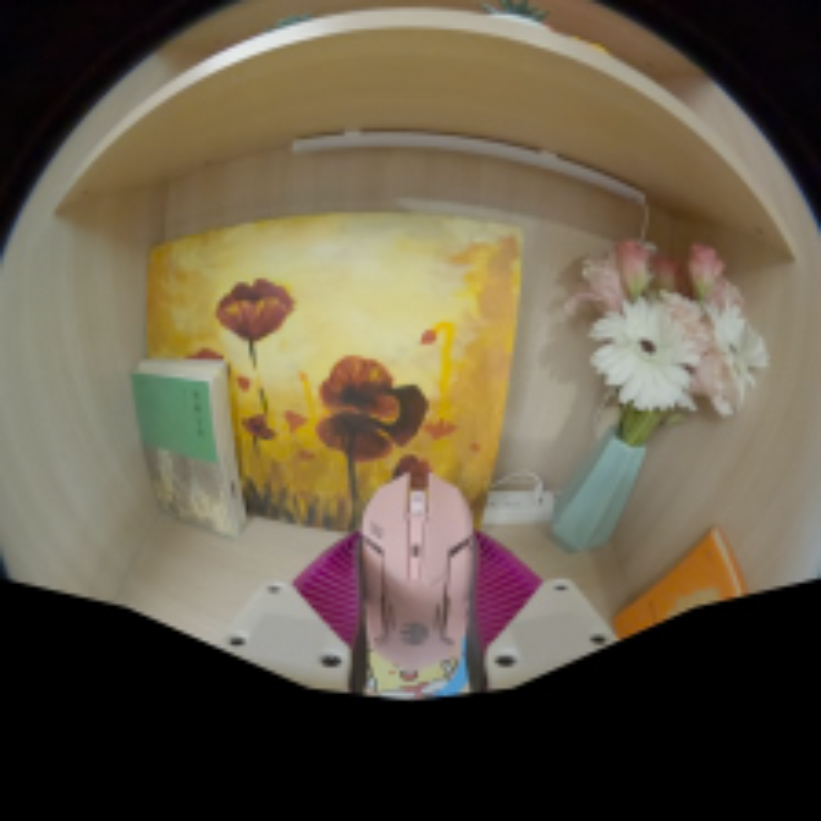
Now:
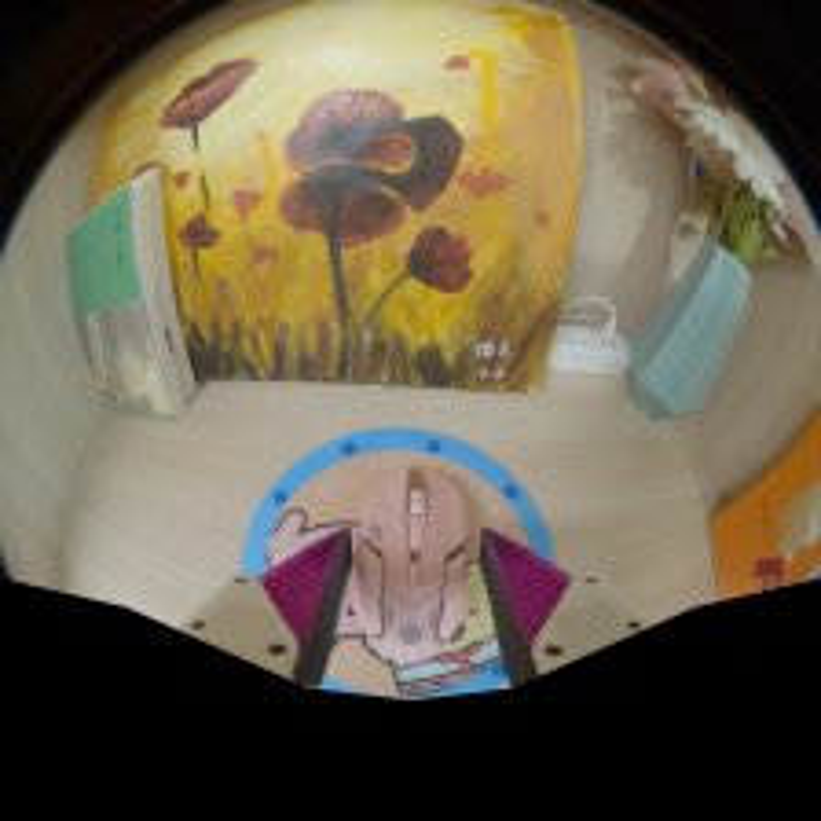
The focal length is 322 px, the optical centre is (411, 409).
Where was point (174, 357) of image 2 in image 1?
[235, 500]
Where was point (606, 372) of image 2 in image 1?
[534, 521]
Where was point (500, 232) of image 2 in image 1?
[448, 458]
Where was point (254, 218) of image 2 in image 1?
[300, 432]
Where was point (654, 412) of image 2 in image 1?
[566, 549]
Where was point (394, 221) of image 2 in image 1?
[385, 451]
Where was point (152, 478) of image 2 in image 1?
[217, 576]
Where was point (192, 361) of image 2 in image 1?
[246, 503]
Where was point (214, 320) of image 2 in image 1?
[267, 483]
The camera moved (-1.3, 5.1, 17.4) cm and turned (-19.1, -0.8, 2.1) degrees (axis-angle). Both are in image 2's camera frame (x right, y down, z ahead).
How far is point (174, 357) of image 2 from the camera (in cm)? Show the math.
Same point in image 1: (235, 500)
Lens distortion: too large to triangulate
Depth by eye ≈ 23.8 cm
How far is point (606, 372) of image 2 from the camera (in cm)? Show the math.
Same point in image 1: (534, 521)
Lens distortion: too large to triangulate
Depth by eye ≈ 30.5 cm
